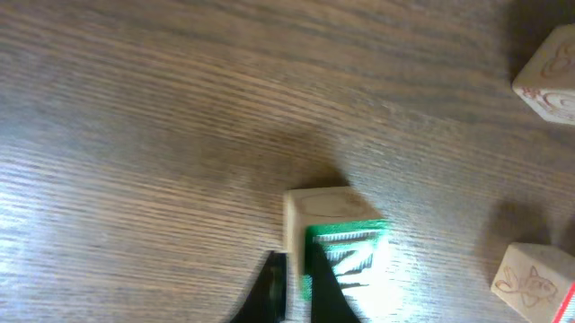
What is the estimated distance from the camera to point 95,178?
0.349ft

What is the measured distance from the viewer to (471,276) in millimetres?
154

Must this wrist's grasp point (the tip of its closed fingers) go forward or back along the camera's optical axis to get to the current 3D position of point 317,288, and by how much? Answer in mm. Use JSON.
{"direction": "back", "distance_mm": 24}

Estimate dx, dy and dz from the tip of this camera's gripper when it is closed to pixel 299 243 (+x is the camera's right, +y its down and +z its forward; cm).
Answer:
(0.5, -0.6, 0.3)

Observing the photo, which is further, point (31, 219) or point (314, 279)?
point (31, 219)

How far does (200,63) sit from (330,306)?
0.282 ft

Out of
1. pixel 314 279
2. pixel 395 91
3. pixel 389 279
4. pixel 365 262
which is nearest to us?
pixel 314 279

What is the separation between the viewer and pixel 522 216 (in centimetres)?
14.8

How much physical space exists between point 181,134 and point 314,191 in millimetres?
56

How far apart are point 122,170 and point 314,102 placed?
2.99 inches

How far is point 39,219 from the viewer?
107 mm

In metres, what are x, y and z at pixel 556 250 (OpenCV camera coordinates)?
(0.139, 0.046, 0.150)

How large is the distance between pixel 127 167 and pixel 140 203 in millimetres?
15

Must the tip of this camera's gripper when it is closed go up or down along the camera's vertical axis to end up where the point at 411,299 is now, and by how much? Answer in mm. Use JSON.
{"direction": "down", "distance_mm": 38}

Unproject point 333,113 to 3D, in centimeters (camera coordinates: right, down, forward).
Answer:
(1.8, -1.9, 11.5)

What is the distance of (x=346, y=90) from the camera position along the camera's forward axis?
113mm

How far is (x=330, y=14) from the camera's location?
10.4cm

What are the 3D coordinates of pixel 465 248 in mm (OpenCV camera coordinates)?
(90, 44, 147)

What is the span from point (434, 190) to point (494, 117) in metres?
0.041

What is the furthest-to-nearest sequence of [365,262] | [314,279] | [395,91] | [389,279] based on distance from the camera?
[389,279], [395,91], [365,262], [314,279]

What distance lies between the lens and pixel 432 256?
0.145m

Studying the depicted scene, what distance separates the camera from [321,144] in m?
0.118

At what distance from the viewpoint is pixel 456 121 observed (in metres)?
0.126

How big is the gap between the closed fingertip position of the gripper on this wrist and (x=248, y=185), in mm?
36

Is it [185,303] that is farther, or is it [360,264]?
[185,303]

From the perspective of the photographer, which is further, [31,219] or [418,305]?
[418,305]

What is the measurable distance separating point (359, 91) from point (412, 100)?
0.078 feet
